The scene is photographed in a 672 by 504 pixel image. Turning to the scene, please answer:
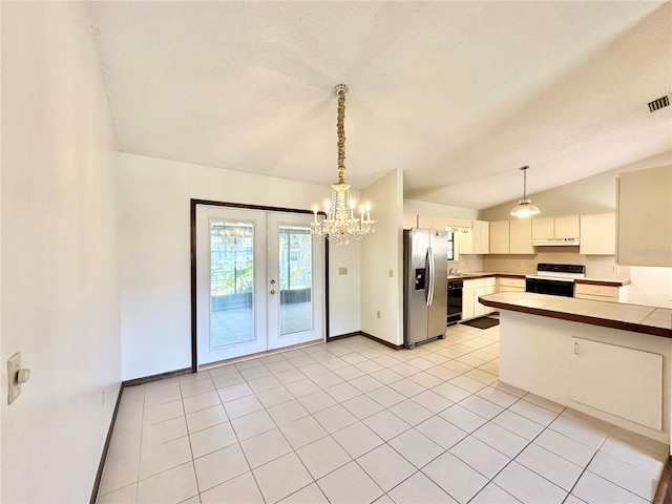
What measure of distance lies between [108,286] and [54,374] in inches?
56.5

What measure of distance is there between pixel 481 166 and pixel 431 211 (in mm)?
1815

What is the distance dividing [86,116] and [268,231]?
2.31 meters

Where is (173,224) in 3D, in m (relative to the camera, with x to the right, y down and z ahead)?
(-1.87, -0.32, 3.17)

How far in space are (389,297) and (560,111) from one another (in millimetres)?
2890

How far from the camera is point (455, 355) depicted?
375 centimetres

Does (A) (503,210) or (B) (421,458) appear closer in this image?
(B) (421,458)

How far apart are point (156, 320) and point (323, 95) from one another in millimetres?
2929

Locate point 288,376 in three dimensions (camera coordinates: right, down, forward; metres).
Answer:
(-0.55, 1.44, 3.19)

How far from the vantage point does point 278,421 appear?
236cm

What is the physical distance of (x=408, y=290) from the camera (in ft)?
13.0

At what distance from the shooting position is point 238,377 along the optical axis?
125 inches

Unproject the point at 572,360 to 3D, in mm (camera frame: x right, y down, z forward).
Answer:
(2115, 971, 2451)

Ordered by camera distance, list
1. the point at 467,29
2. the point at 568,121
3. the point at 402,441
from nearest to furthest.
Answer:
1. the point at 467,29
2. the point at 402,441
3. the point at 568,121

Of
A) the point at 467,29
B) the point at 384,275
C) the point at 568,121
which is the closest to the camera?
the point at 467,29

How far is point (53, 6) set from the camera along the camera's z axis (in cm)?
108

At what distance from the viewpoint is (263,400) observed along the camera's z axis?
269 cm

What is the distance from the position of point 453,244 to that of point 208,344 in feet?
16.6

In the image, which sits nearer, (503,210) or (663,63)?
(663,63)

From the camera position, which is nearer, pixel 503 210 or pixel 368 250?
pixel 368 250

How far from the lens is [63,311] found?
1.19m

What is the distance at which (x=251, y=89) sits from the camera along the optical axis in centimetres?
214

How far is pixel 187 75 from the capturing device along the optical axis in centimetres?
195
